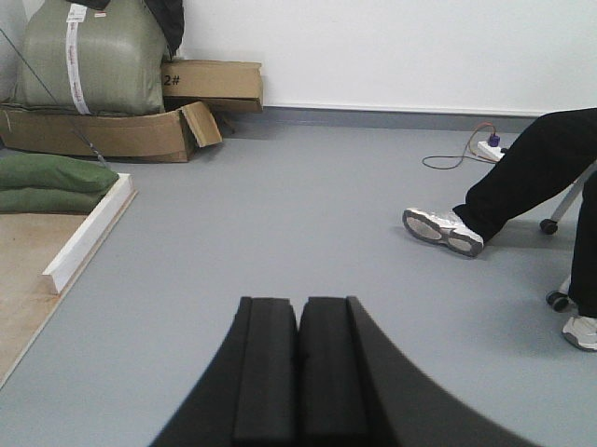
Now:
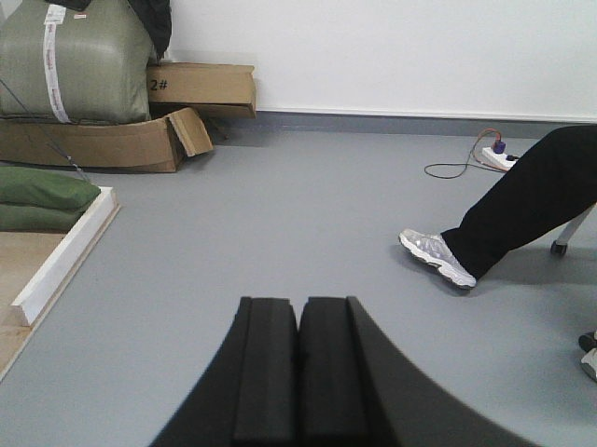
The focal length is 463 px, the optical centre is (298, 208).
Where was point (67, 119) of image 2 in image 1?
[87, 111]
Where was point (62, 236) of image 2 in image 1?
[85, 216]
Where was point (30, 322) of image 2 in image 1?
[58, 291]
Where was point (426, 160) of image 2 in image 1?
[424, 153]
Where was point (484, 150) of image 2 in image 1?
[480, 143]
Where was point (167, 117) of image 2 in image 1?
[180, 110]
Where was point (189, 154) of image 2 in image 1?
[200, 145]
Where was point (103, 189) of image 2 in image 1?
[121, 175]
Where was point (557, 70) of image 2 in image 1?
[549, 67]
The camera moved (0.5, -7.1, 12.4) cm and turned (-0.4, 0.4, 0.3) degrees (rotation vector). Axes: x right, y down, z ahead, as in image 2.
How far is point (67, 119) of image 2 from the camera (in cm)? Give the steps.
Match in image 1: (87, 111)
Lens distortion: small
Corrected for the turn = (87, 111) rotated by (0.4, -0.4, -0.3) degrees = (82, 108)
Shift in x = 82 - 67 = 15 px
Pixels from centre = 82 - 298 = -216 px
Depth = (focal length × move right - pixels from centre × move ahead) / shift = (463 × 0.5 - (-216) × 12.4) / 15 = (231.5 - (-2678.4)) / 15 = 2909.9 / 15 = 194.0 cm
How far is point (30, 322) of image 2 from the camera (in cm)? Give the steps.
Match in image 1: (58, 291)
Lens distortion: small
Corrected for the turn = (58, 291) rotated by (0.4, -0.4, -0.3) degrees = (55, 289)
Shift in y = 289 - 322 = -33 px
Pixels from centre = 289 - 208 = 81 px
Depth = (focal length × move down - pixels from centre × move ahead) / shift = (463 × (-7.1) - 81 × 12.4) / (-33) = (-3287.3 - 1004.4) / (-33) = -4291.7 / (-33) = 130.1 cm
